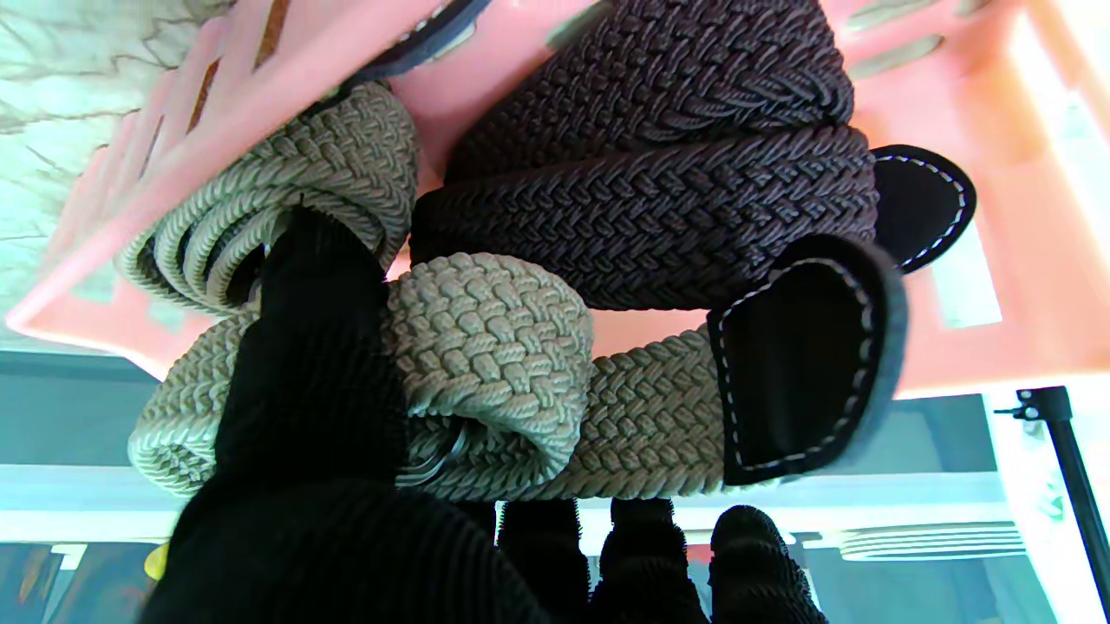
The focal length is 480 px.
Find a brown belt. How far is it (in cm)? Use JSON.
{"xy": [658, 198], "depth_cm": 9.6}
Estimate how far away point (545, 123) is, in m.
0.110
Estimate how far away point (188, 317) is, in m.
0.174
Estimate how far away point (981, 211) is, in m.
0.110
